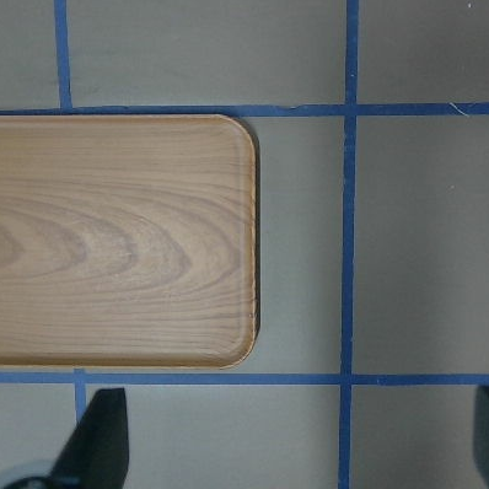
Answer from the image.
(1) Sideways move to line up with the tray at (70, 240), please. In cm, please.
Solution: left: 17.6 cm
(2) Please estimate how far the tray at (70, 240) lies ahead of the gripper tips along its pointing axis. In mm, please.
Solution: 342 mm
